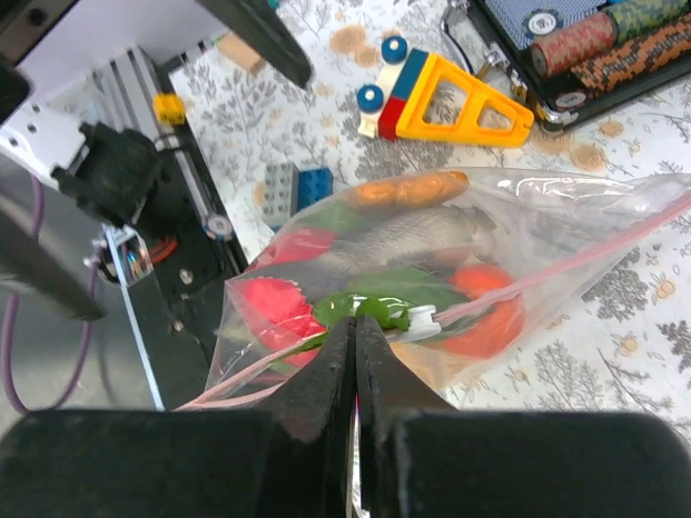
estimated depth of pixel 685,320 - 385 millimeters
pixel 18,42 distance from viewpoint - 159 millimeters
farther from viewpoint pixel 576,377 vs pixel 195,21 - Pixel 195,21
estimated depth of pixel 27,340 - 568 millimeters
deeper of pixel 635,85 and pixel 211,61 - Pixel 211,61
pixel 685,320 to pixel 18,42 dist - 465 millimeters
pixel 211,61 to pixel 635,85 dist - 509 millimeters
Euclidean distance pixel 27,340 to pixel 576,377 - 592 millimeters
